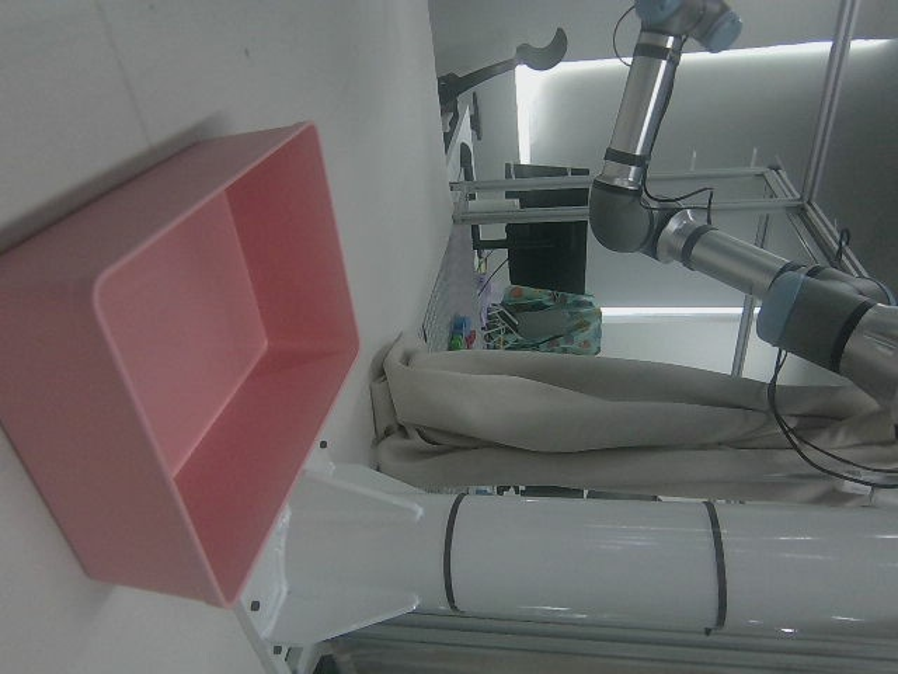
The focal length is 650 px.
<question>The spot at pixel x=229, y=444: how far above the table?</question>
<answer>It's 1.1 inches up.</answer>
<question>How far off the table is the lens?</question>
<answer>The camera is at 12.4 inches.</answer>
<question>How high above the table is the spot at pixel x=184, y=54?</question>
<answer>Its height is 0.0 inches.</answer>
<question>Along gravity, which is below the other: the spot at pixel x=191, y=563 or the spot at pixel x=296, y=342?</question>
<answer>The spot at pixel x=296, y=342 is lower.</answer>
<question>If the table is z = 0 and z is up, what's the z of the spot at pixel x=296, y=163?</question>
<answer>Its height is 3.1 inches.</answer>
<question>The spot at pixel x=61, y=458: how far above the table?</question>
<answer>Its height is 1.3 inches.</answer>
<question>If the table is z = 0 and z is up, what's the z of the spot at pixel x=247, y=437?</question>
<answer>Its height is 1.6 inches.</answer>
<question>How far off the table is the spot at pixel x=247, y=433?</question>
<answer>Its height is 1.5 inches.</answer>
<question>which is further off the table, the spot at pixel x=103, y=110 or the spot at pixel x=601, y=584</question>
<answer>The spot at pixel x=601, y=584 is higher.</answer>
